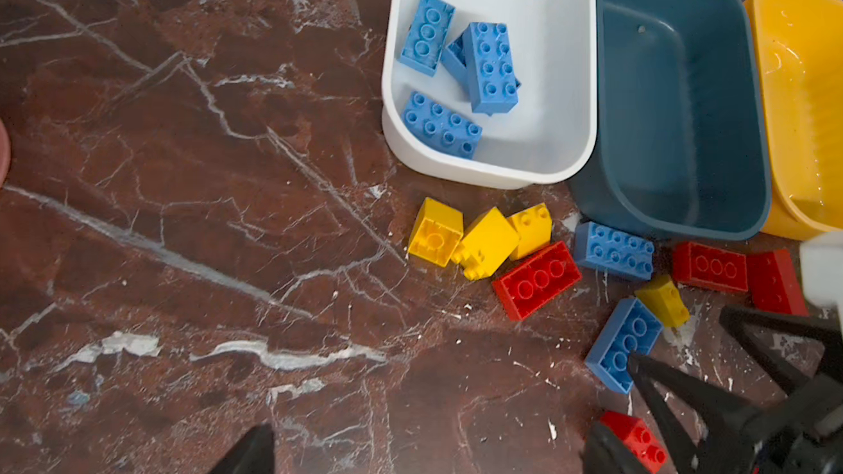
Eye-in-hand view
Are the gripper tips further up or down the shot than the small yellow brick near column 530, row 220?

down

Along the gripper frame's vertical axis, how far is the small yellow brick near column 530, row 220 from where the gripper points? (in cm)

down: 7.0 centimetres

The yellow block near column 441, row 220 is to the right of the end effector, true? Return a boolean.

true

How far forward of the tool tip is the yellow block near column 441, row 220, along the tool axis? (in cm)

around 21.0 centimetres

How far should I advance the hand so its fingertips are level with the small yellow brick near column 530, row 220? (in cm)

around 22.5 centimetres

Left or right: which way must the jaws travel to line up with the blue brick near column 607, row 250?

right

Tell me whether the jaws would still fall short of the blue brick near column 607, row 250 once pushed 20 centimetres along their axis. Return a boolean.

true

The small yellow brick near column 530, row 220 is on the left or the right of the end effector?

right

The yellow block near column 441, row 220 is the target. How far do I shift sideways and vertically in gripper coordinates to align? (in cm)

right: 1.1 centimetres, then down: 6.2 centimetres

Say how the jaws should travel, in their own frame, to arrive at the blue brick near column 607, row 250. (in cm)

right: 15.0 centimetres, then down: 10.5 centimetres, then forward: 24.0 centimetres

